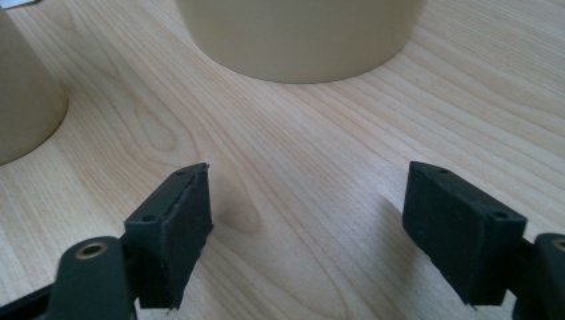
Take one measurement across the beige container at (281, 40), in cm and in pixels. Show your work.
Real size ≈ 10.6 cm
Opposite edges: (195, 41), (407, 41)
Size in the image = 407 - 195 = 212 px
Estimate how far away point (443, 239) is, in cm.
7.3
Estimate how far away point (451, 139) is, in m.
0.122
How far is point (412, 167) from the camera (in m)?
0.087
